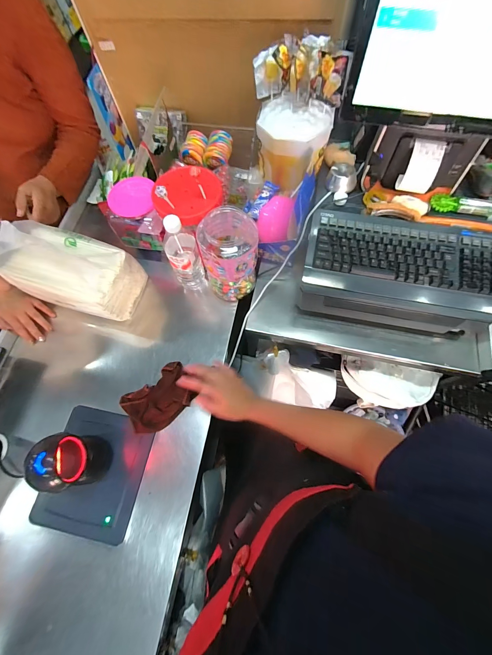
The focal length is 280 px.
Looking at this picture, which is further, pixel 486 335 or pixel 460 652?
pixel 486 335

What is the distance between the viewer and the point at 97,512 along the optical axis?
1.824ft

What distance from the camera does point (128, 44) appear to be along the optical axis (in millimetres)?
658

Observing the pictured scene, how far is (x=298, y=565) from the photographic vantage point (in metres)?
0.211

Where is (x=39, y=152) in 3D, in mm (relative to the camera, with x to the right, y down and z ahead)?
(-559, -474, 766)

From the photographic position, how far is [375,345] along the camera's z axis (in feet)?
2.248

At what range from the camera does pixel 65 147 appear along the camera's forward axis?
0.737 metres

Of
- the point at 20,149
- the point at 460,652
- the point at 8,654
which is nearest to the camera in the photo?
the point at 460,652

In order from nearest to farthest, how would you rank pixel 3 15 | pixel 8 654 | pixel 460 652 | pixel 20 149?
1. pixel 460 652
2. pixel 8 654
3. pixel 3 15
4. pixel 20 149

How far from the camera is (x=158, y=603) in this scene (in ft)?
1.634

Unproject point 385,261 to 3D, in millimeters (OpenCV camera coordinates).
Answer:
(293, -139, 597)

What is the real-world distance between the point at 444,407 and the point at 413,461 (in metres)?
0.914

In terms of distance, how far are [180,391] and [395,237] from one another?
569 mm

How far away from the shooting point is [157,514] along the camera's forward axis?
555 mm

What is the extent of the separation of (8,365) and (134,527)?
0.492 meters

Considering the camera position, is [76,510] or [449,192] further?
[449,192]

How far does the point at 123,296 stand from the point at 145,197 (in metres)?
0.252

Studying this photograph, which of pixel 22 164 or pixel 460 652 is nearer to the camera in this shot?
pixel 460 652

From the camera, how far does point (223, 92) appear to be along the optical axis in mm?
734

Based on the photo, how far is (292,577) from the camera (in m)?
0.208

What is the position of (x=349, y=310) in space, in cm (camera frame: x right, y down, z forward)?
(23.9, -3.9, 65.5)

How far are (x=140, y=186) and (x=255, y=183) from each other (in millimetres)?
295

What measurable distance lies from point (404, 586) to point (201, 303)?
25.79 inches
